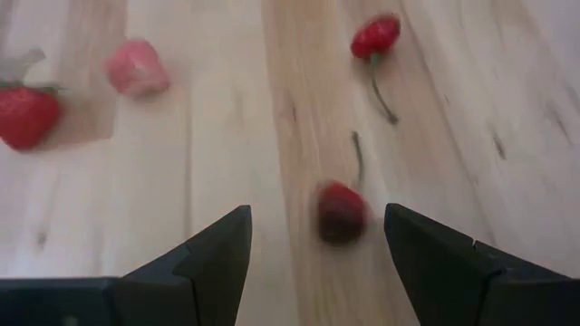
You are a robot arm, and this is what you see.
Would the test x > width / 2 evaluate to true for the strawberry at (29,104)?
No.
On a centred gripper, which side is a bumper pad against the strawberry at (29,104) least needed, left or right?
Right.
